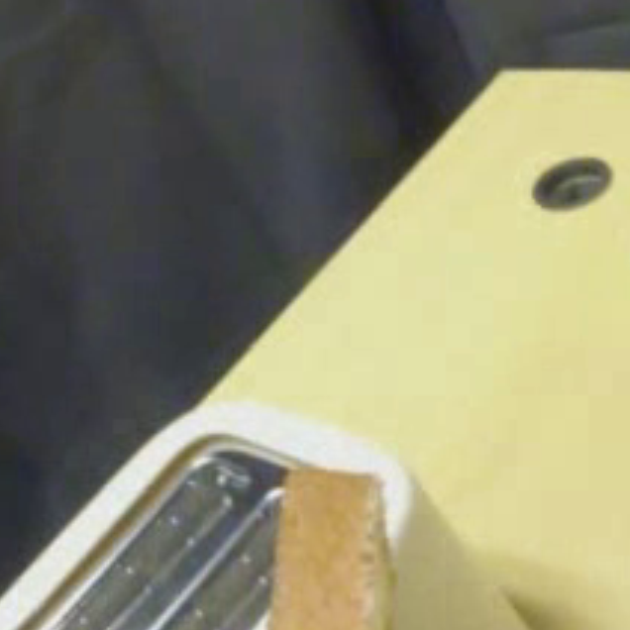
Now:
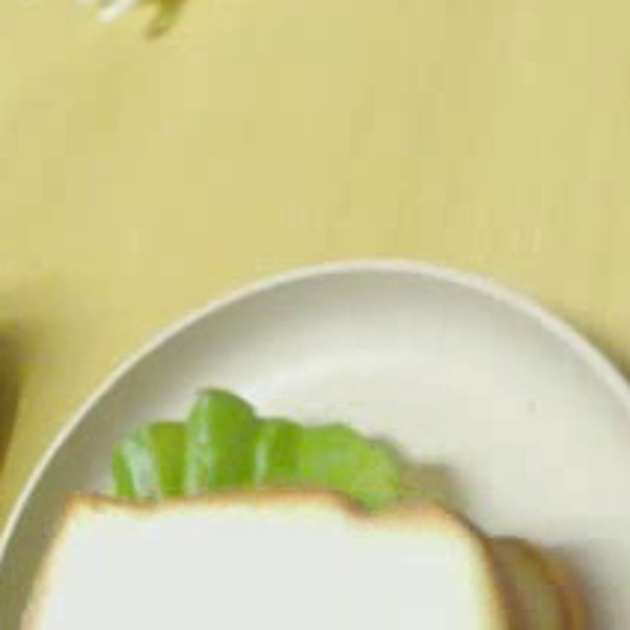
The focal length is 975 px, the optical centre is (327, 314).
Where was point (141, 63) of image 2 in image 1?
out of view
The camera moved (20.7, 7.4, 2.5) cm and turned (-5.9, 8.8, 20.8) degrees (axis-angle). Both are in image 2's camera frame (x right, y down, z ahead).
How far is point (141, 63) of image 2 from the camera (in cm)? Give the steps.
In image 1: out of view, so can't triangulate
Depth ≈ 44.9 cm
